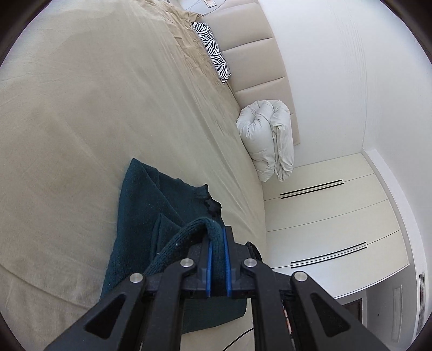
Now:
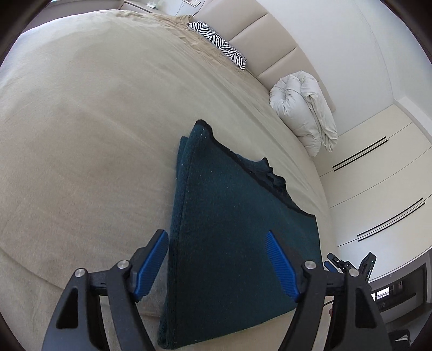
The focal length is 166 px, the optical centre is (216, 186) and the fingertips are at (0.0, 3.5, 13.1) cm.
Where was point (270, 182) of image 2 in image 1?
[206, 208]
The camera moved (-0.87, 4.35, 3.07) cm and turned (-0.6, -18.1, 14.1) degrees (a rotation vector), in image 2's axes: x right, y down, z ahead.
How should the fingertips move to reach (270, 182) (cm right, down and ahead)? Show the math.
In image 1: (206, 208)
Lens distortion: small
With the camera's turn undone = (206, 208) rotated by (0.6, 18.1, -14.1) degrees = (265, 202)
Parallax in y = 202 - 182 = 20 px
Pixels from centre = 202 - 186 = 16 px
Depth = (focal length * move down - pixels from centre * move ahead) / parallax = (166 * 4.35 - 16 * 3.07) / 20 = (722.1 - 49.12) / 20 = 672.98 / 20 = 33.6 cm
Right of the camera ≈ 11.6 cm
Down from the camera ≈ -0.9 cm
From the fingertips = (right, down, depth) - fingertips = (11.6, -0.9, 33.6) - (0.0, 3.5, 13.1) = (11.6, -4.4, 20.5) cm
Between the fingers? no
